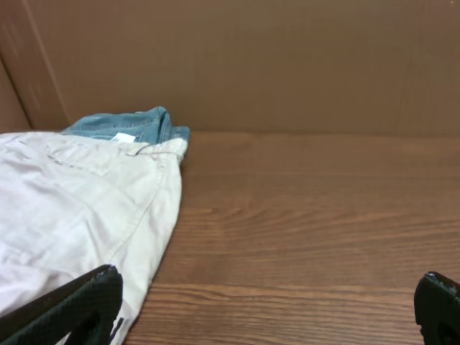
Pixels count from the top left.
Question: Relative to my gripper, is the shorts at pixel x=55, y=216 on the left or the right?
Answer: Left.

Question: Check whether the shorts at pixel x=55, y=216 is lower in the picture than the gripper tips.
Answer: No.

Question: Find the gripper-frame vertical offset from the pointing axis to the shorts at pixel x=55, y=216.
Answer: 0.118 metres down.

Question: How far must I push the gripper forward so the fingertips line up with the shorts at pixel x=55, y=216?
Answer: 0.210 metres.

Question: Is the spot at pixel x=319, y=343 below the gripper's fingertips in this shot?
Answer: Yes.

